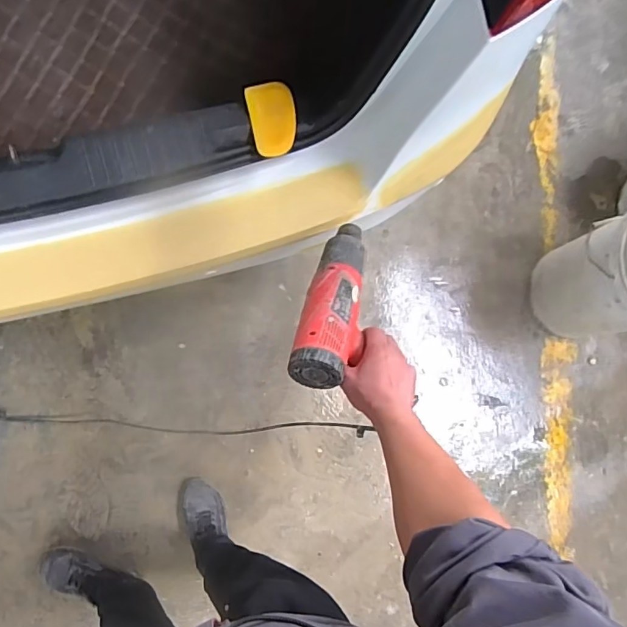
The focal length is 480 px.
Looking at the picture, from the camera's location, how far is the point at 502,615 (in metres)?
0.274

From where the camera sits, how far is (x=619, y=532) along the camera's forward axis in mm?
1571

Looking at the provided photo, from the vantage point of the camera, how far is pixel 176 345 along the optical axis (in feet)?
4.259

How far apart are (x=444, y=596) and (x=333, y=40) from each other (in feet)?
2.617

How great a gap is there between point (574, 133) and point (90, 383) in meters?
1.628

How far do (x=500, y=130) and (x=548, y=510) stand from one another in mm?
1164

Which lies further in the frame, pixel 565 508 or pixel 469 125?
pixel 565 508

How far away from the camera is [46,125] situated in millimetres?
780

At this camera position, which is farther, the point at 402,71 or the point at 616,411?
the point at 616,411

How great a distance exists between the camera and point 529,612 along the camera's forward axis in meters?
0.266

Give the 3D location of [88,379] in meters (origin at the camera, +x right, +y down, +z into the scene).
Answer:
(-0.609, 0.185, 1.216)

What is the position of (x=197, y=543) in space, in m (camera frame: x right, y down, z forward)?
(-0.300, 0.596, 1.111)

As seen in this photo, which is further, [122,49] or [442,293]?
[442,293]

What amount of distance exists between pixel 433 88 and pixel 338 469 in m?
0.976

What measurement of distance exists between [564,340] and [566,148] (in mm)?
588

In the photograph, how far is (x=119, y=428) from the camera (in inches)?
47.98

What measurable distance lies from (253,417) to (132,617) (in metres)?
0.601

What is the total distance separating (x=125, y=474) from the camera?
3.918 feet

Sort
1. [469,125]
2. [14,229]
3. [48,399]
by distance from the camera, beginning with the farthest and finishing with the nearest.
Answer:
[48,399] > [469,125] > [14,229]

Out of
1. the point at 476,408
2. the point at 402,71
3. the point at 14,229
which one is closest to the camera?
the point at 14,229

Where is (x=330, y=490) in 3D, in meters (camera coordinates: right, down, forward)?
(0.045, 0.526, 1.330)

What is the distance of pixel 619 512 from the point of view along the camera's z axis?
158.2 centimetres

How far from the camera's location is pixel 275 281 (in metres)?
1.353
